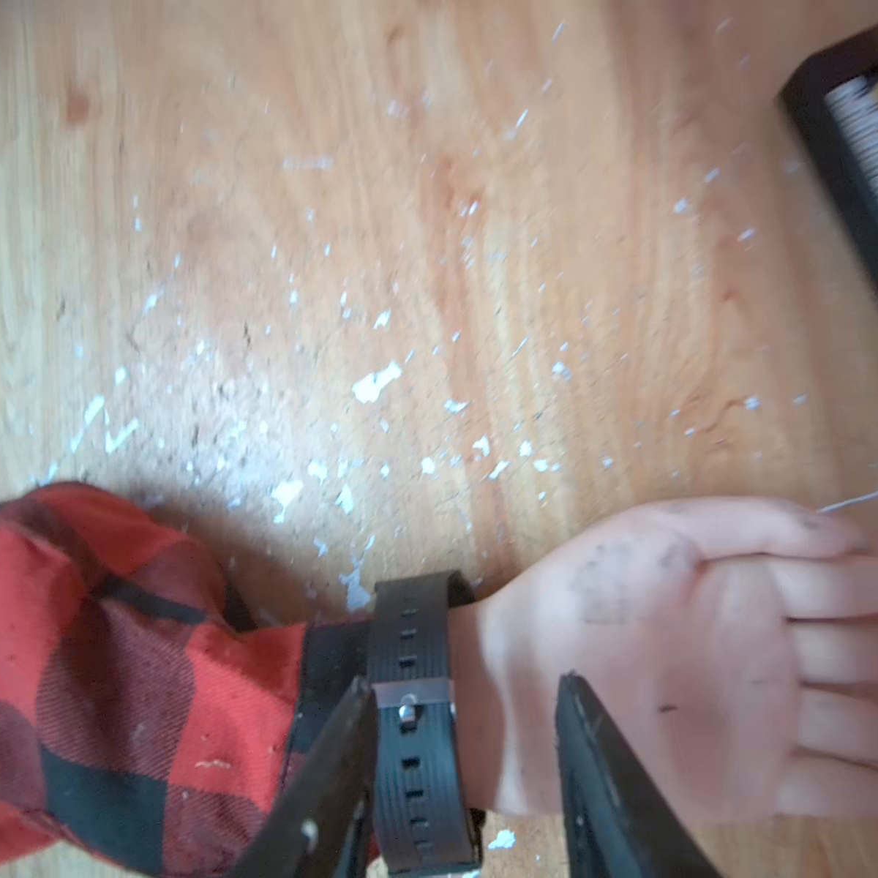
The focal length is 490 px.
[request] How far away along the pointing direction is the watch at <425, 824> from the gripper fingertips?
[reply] Still 0.9 centimeters.
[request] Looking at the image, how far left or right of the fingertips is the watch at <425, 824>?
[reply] Estimate: 1.1 centimeters left.
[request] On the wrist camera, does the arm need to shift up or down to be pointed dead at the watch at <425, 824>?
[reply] I'd say down.
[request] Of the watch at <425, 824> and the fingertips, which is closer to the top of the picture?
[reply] The fingertips are nearer the top of the picture than the watch at <425, 824>.
